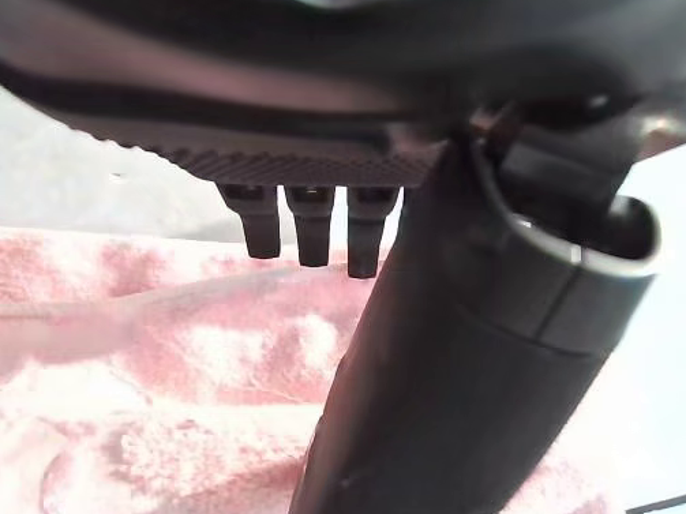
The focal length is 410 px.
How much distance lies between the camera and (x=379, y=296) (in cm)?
6.8

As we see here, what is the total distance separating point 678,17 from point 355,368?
0.06 m

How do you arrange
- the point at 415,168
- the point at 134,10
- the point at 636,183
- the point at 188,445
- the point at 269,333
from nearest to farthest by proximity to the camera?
the point at 134,10, the point at 415,168, the point at 188,445, the point at 269,333, the point at 636,183

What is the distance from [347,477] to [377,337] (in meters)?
0.03

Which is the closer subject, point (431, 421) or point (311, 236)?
point (431, 421)

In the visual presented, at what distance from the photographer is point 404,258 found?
0.06 meters

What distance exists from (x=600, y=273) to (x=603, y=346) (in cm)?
1.2

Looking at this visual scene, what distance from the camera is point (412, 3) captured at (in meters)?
0.04

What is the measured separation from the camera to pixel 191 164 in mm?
78

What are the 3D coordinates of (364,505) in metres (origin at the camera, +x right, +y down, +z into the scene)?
(0.004, 0.048, 0.074)

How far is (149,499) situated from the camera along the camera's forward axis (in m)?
0.16

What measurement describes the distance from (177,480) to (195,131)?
162mm

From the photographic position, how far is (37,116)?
26.8cm

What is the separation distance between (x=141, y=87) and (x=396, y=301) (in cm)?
4.5

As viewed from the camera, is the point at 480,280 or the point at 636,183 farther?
the point at 636,183

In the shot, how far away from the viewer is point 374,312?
0.225 feet

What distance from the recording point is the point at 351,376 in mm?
73

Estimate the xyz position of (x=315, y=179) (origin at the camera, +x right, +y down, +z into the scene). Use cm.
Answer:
(-0.5, -1.5, 8.5)

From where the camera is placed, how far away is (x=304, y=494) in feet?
0.29

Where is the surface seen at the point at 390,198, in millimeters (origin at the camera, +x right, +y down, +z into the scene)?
(16, -19, 137)

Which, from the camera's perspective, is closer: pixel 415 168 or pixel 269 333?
pixel 415 168

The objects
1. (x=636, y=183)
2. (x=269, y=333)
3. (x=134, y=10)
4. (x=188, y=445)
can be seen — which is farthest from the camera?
(x=636, y=183)

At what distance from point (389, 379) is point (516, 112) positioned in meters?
0.04
